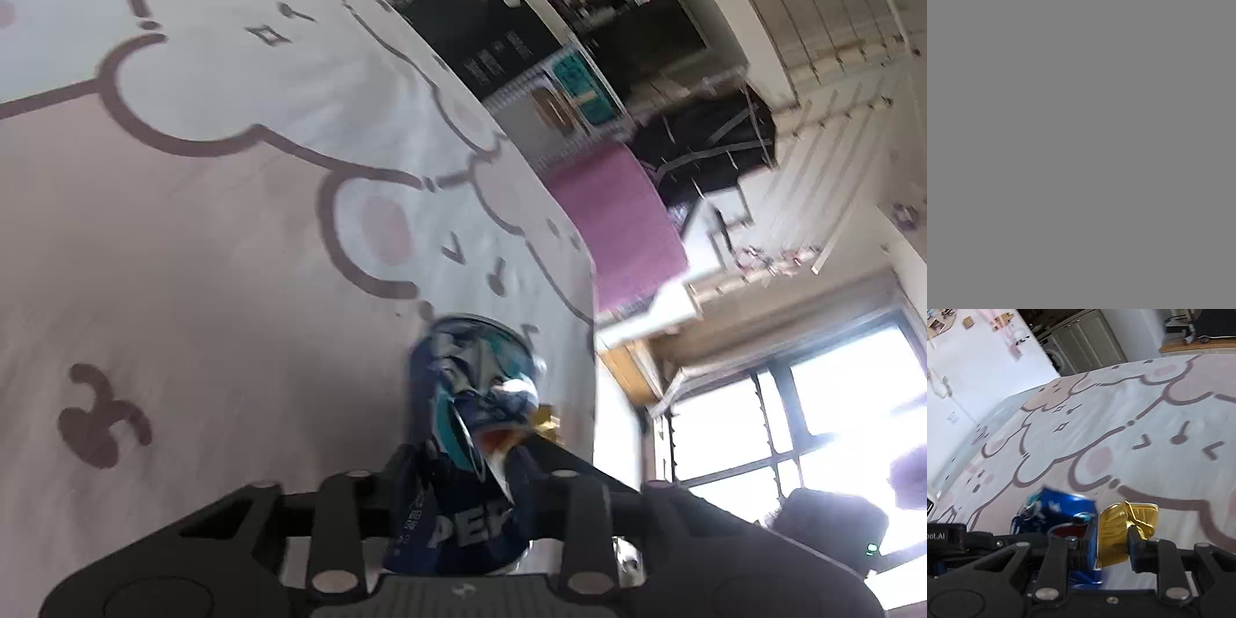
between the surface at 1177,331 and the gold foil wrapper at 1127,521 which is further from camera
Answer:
the surface at 1177,331
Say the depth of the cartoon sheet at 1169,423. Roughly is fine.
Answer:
~280 mm
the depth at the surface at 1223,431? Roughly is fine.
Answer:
~217 mm
